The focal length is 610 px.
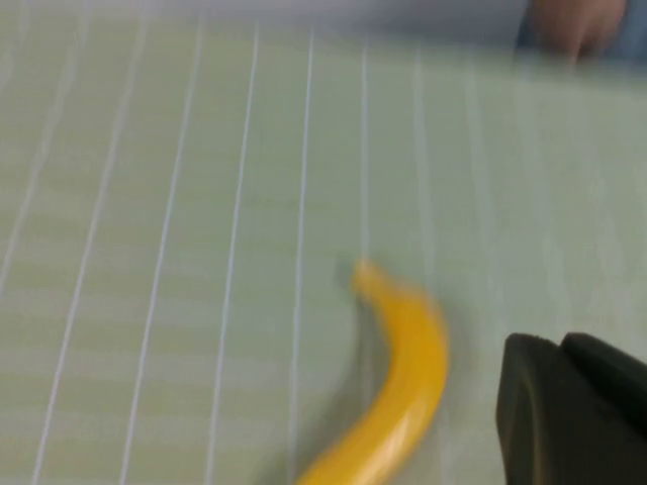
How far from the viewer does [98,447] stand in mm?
370

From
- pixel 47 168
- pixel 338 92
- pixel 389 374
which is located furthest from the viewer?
pixel 338 92

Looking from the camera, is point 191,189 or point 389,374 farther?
point 191,189

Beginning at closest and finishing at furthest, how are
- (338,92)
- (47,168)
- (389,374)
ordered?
1. (389,374)
2. (47,168)
3. (338,92)

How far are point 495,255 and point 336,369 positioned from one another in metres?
0.160

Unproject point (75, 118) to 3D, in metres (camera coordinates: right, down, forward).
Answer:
(-0.194, -0.109, 0.491)

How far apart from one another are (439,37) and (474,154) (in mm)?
263

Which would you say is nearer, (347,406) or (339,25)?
(347,406)

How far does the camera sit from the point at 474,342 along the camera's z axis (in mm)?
436

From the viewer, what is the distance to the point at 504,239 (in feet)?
1.591

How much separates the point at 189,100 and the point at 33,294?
0.205m

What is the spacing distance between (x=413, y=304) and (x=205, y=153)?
8.18 inches

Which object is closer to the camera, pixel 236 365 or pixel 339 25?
pixel 236 365

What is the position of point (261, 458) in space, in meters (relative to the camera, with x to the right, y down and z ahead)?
(-0.036, 0.125, 0.379)

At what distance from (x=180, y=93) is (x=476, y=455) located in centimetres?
36.5

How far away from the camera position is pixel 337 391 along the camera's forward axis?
0.405 meters

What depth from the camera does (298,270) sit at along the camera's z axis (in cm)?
44.7

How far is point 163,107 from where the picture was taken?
509 millimetres

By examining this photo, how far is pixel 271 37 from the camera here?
0.568 meters

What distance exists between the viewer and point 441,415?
1.335ft

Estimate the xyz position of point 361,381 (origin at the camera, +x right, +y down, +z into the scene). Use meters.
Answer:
(0.028, 0.084, 0.411)

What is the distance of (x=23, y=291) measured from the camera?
0.412 meters

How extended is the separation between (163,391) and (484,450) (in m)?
0.210
